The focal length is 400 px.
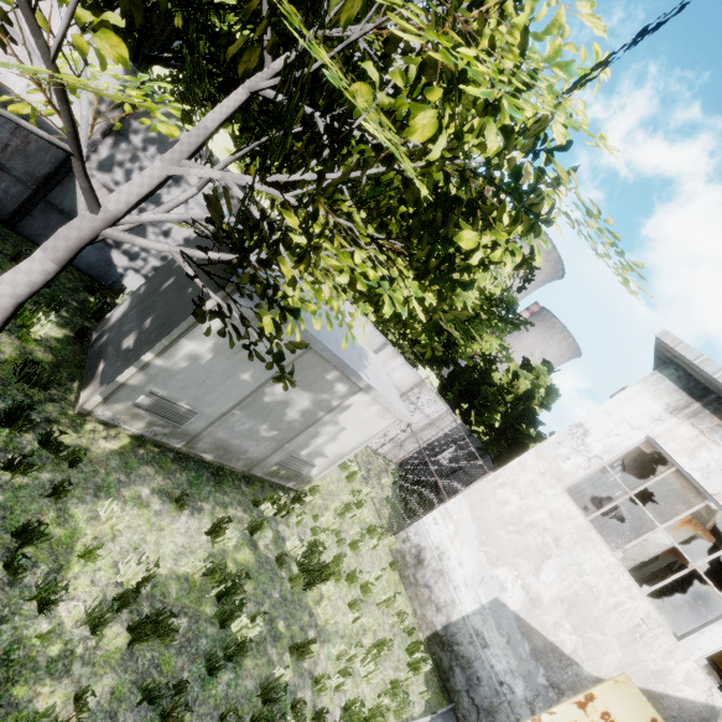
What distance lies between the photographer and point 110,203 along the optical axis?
389cm

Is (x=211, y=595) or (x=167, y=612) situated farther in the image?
(x=211, y=595)

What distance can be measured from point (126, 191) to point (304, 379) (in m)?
4.17

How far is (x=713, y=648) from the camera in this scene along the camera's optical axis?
798 cm

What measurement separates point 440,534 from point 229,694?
770cm

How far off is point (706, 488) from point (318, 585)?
925 cm

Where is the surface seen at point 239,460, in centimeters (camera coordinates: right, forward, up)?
(-252, 830, -207)

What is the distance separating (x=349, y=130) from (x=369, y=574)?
9744 millimetres

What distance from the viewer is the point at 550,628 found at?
9.50 meters

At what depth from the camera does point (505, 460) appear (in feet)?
71.8

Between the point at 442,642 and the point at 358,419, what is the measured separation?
684cm

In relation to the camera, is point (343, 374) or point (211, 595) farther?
point (343, 374)

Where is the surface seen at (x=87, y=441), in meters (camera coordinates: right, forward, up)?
(-4.12, 6.05, -1.22)

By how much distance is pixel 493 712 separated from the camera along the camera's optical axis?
9.32 m

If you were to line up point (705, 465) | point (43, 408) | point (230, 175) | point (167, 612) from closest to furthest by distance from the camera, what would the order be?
point (230, 175) < point (167, 612) < point (43, 408) < point (705, 465)

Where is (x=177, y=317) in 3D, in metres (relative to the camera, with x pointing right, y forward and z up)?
(-2.67, 5.85, 0.63)

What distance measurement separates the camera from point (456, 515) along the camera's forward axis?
1188 cm

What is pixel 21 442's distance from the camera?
5.25 meters

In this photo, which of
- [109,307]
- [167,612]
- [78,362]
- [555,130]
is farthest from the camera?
[109,307]

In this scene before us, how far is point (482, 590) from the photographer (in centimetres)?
1062

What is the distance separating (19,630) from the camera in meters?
4.07

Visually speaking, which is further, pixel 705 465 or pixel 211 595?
pixel 705 465

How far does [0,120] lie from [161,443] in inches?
229
